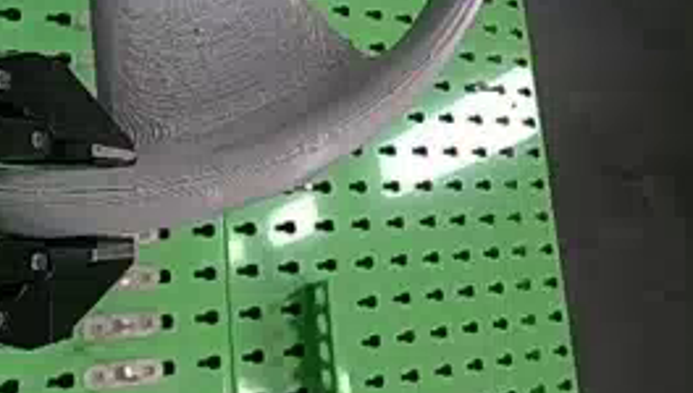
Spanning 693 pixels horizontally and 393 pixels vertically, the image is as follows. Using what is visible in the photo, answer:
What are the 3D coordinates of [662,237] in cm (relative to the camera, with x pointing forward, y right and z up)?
(102.5, 58.4, -7.5)

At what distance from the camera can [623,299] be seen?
965mm

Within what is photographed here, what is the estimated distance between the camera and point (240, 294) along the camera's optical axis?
66.3cm

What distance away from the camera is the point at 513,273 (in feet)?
2.651

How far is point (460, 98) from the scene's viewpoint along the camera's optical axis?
83.3cm

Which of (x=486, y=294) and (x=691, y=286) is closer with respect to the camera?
(x=486, y=294)

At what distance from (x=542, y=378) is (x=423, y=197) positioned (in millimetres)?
310

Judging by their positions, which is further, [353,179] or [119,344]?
[353,179]

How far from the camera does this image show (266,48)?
0.149m

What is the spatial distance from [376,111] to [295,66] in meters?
0.028

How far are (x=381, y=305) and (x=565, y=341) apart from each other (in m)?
0.303

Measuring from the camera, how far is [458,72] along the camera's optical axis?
84.2 centimetres

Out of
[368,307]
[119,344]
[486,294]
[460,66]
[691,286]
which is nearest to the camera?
[119,344]

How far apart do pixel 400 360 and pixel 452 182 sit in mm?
261

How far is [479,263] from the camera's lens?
0.790 m

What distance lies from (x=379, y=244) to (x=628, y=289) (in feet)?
1.695

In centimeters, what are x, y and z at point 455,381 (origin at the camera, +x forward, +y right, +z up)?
(74.3, 14.4, -24.5)

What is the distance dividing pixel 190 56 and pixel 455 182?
69.8cm

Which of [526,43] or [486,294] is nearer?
[486,294]

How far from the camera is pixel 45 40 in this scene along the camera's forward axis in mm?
638

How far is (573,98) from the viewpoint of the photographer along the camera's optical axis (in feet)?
3.274

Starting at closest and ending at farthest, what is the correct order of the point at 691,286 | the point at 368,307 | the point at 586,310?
the point at 368,307 < the point at 586,310 < the point at 691,286

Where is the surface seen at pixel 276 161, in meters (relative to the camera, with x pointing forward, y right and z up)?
(0.130, -0.016, 0.008)
